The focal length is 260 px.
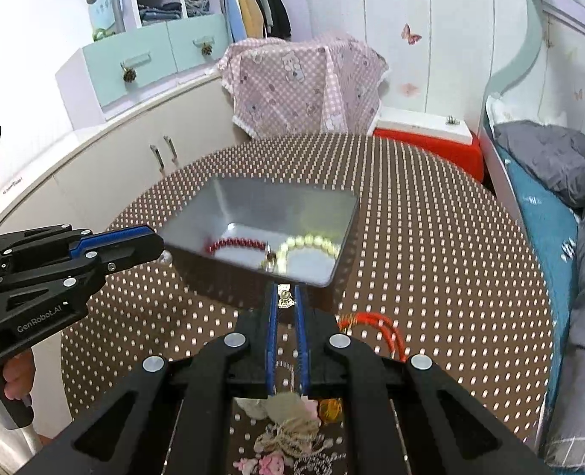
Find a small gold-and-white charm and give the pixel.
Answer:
(284,292)

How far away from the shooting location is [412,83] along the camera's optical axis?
1.256m

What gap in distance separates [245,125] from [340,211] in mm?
1024

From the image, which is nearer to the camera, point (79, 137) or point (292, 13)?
point (79, 137)

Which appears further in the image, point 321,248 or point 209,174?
point 209,174

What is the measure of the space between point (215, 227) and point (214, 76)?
93.0cm

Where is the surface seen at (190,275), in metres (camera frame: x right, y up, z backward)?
(-0.085, -0.033, -0.208)

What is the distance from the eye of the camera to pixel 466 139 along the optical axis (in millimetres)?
1082

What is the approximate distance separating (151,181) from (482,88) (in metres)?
1.758

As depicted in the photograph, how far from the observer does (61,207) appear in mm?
506

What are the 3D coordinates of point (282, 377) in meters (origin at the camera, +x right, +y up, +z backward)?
(-0.007, -0.100, -0.169)

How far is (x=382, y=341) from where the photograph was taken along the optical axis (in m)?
0.180

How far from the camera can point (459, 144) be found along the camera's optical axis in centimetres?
110.2

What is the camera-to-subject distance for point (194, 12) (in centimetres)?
77.7

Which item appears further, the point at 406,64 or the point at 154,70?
the point at 406,64

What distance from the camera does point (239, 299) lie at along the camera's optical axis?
7.87 inches

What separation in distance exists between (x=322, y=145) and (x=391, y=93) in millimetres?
1320

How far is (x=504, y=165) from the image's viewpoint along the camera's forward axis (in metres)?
0.853
